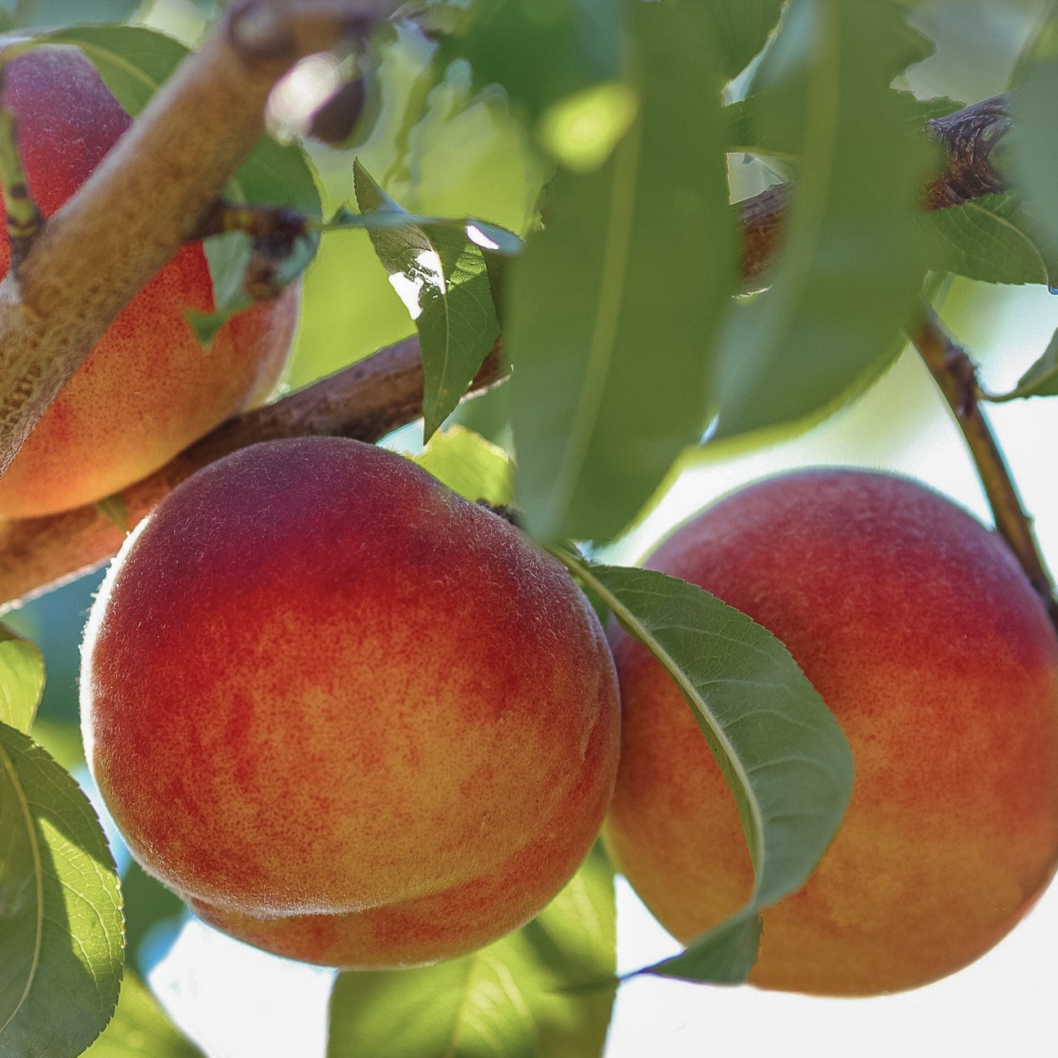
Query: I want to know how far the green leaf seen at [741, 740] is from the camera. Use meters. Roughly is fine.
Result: Around 0.27m.
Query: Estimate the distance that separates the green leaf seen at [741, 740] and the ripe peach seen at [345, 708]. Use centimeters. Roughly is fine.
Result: Estimated: 5cm.
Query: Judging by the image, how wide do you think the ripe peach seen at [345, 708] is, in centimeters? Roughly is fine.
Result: Best guess: 7cm.
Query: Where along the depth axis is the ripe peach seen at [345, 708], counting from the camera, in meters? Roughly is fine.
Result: Roughly 0.26m from the viewpoint.
